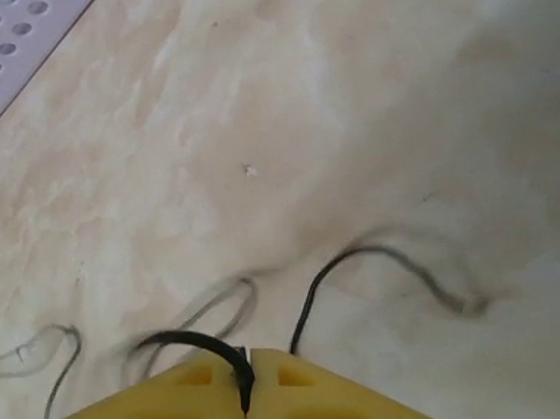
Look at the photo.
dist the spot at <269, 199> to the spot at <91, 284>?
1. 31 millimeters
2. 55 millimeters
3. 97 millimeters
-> 3. 97 millimeters
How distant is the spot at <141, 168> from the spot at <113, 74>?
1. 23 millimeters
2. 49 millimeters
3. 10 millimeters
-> 2. 49 millimeters
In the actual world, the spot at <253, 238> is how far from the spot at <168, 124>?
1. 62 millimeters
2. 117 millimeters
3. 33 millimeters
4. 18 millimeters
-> 1. 62 millimeters
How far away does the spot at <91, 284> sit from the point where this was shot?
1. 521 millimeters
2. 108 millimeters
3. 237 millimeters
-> 3. 237 millimeters
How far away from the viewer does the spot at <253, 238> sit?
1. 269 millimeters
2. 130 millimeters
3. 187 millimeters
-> 3. 187 millimeters
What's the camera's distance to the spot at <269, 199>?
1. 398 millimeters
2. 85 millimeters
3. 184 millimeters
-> 3. 184 millimeters
